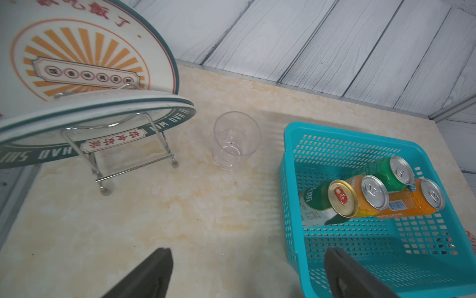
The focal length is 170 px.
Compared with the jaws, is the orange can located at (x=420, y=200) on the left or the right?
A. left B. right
B
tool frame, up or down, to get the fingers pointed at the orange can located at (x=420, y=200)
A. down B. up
A
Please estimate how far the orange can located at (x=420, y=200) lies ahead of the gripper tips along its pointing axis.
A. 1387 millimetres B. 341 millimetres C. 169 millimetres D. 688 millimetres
C
